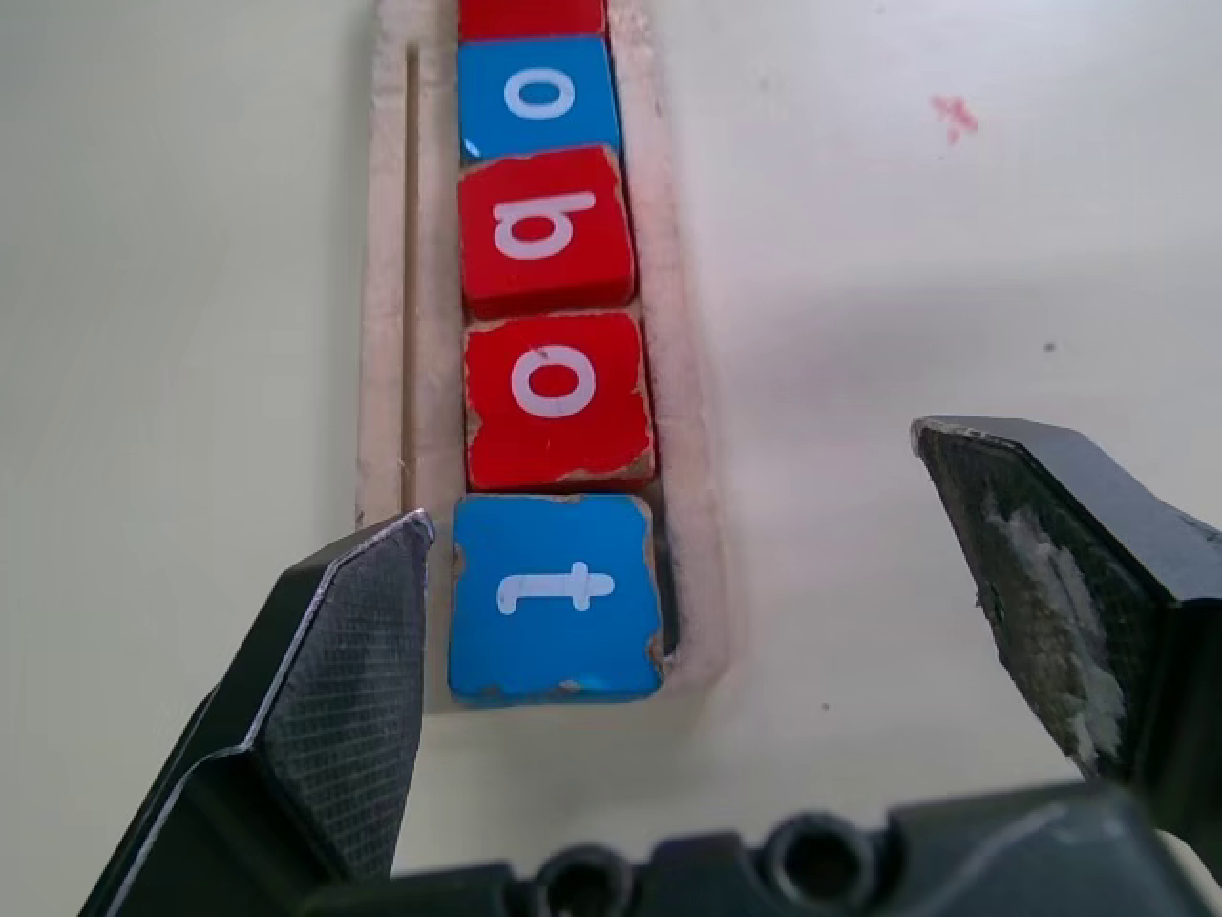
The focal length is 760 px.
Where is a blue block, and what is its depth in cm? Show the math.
Position in the image: (558, 616)
Edges: (555, 497), (555, 700)
Size in pixels = 700 - 497 = 203 px
True size ≈ 3.1 cm
Distance from the camera = focal length * true size / size in pixels = 760 * 3.1 / 203 = 11.6 cm
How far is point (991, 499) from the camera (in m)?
0.082
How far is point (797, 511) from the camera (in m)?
0.131
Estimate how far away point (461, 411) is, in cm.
12.7
